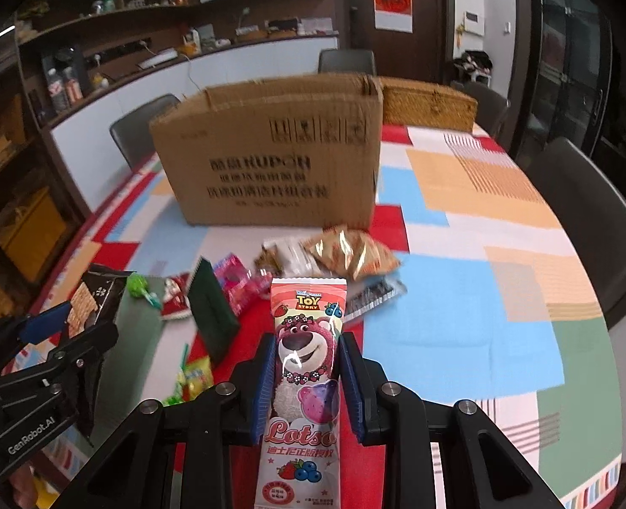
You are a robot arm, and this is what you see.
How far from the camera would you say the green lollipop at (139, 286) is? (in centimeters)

Approximately 23.5 centimeters.

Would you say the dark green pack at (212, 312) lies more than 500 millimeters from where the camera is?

No

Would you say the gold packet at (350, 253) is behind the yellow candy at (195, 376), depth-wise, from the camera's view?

Yes

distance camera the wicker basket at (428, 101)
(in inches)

Around 18.8 inches.

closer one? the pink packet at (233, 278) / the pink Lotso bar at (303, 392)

Pretty sure it's the pink Lotso bar.

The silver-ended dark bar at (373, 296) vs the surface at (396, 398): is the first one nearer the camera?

No

